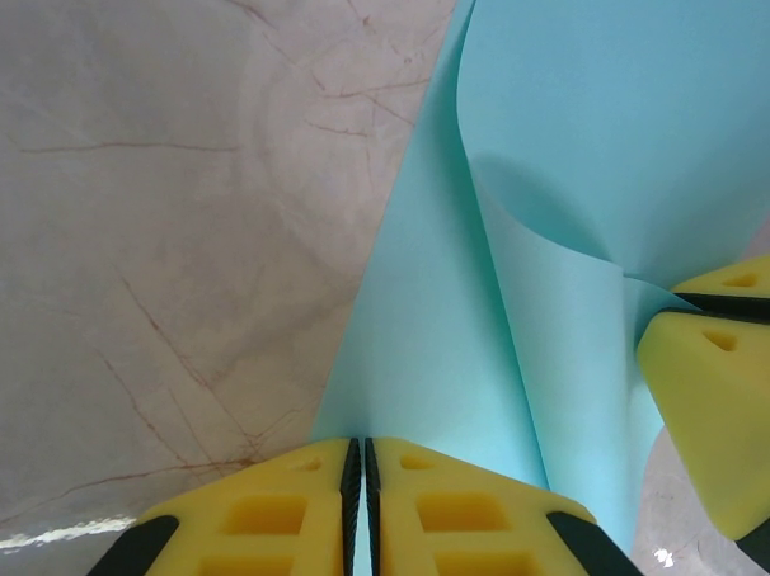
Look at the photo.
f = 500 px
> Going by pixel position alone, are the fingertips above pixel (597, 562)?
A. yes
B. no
A
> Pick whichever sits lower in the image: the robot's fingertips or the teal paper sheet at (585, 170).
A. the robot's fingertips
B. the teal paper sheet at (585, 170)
A
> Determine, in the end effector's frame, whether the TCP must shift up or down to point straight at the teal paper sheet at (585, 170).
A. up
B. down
A
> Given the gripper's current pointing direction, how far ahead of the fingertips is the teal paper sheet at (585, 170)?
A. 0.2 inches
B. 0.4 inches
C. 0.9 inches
C
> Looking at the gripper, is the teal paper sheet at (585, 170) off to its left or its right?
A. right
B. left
A
